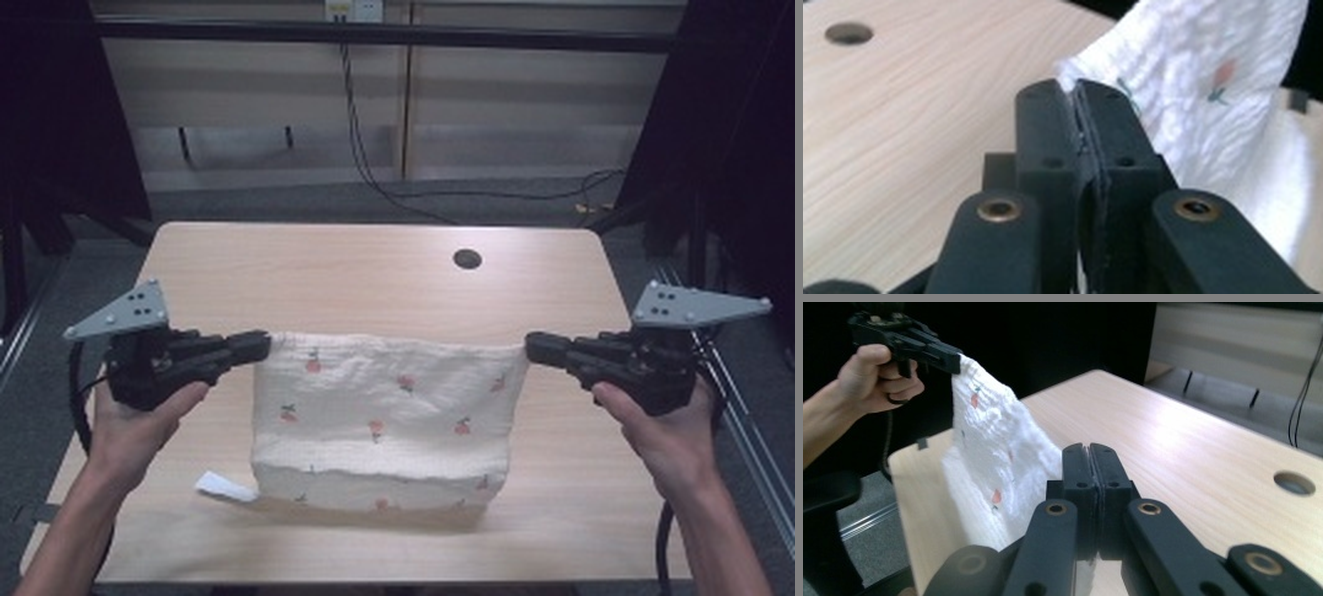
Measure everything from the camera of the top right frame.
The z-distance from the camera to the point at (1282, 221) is 44 centimetres.
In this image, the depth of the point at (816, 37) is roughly 52 centimetres.
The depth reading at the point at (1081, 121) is 10 centimetres.
